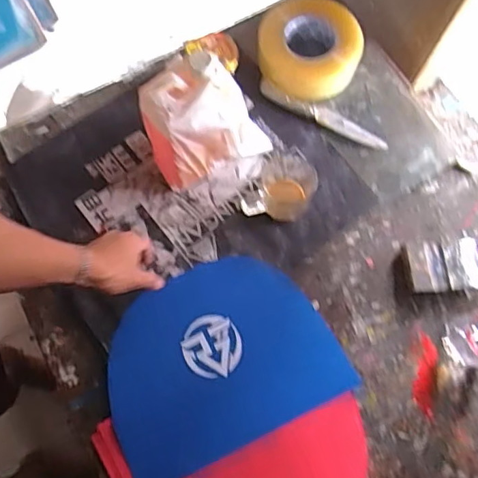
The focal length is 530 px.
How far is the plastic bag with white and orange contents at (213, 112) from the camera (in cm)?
67.0
